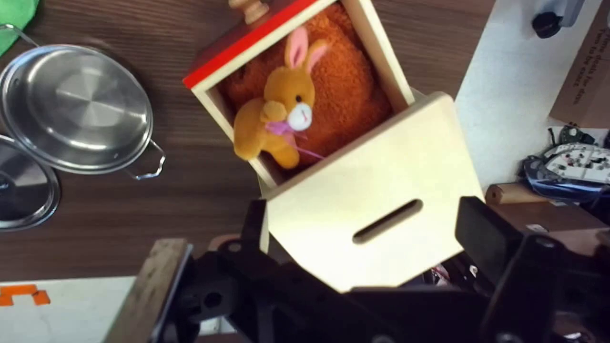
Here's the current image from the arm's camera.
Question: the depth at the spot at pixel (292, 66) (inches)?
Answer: 8.2 inches

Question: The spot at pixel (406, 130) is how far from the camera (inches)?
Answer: 8.1 inches

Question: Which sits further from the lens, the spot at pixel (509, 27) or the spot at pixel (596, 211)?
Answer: The spot at pixel (596, 211)

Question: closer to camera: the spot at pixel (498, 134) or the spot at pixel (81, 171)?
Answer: The spot at pixel (81, 171)

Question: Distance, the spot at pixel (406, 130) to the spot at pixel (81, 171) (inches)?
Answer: 10.3 inches

